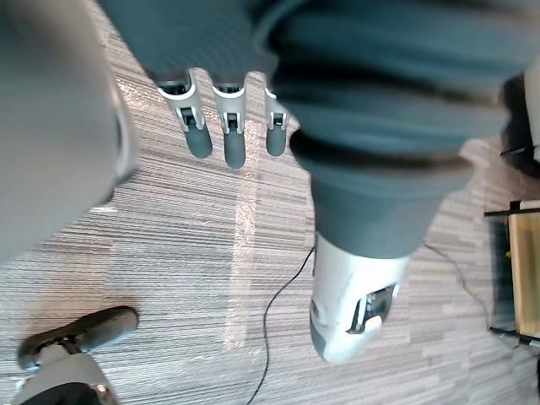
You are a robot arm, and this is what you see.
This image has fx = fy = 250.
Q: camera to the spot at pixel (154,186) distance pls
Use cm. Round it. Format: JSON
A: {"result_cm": 60}
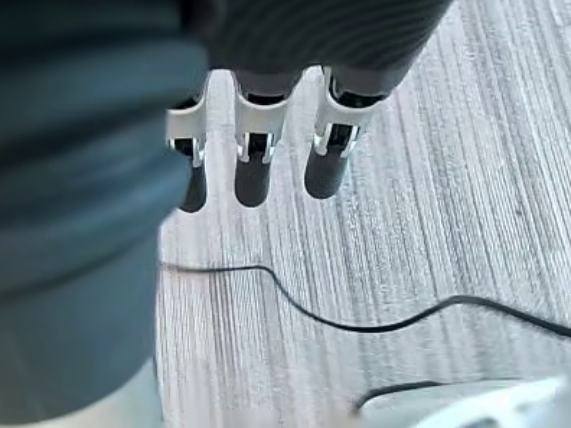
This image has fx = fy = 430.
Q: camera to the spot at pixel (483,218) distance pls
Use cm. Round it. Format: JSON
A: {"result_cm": 60}
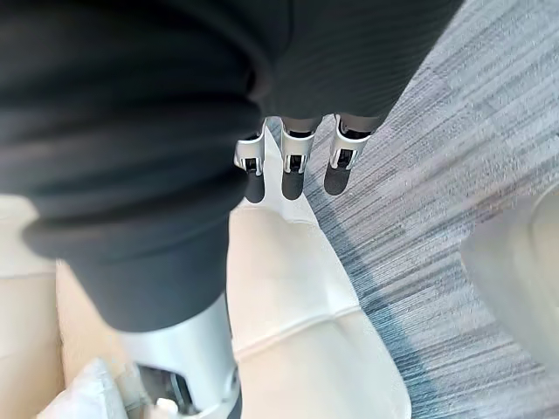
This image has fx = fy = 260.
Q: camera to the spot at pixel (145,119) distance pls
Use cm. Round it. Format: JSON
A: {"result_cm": 4}
